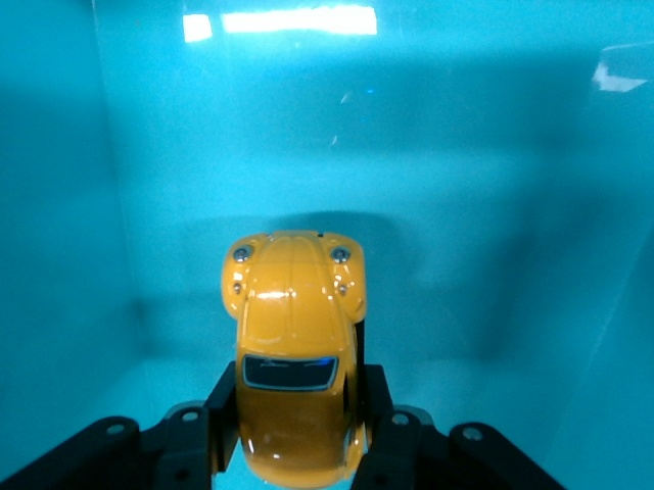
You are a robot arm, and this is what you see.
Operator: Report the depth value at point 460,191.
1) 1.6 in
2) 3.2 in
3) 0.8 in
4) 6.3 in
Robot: 4
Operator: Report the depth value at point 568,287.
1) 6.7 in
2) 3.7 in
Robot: 1
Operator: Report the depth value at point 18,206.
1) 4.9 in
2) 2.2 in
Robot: 1
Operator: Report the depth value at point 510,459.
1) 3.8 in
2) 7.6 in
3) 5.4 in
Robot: 1
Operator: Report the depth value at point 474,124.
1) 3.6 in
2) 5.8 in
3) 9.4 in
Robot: 2
